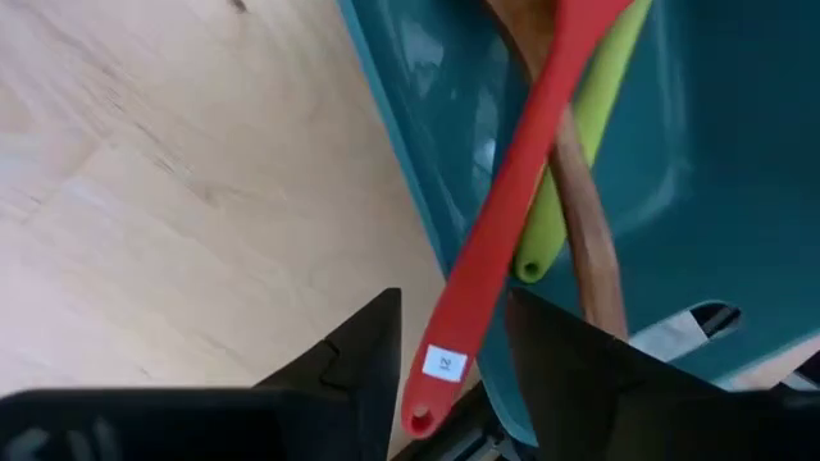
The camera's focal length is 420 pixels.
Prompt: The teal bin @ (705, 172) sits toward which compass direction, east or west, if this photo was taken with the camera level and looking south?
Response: west

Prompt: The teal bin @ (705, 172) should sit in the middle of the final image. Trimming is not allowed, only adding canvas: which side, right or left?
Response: right

